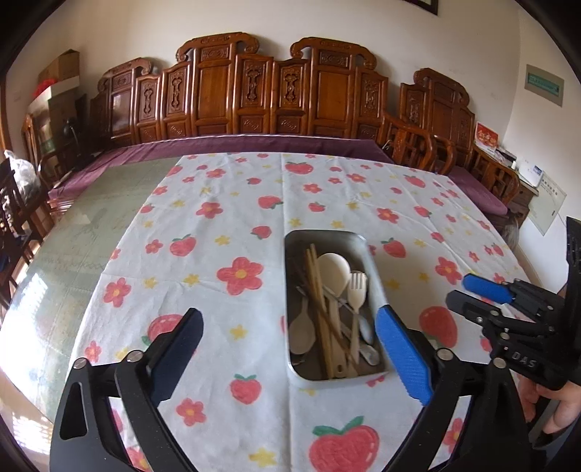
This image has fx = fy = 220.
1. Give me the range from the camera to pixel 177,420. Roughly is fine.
Pixel 177,420 sits about 168 mm away.
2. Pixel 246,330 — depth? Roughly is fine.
It's roughly 264 mm from the lens.
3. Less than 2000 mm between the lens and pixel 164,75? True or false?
True.
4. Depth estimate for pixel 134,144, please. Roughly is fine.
It's roughly 1117 mm from the lens.
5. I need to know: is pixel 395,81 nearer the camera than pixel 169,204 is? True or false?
False.
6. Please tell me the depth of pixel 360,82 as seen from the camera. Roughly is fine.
1019 mm.
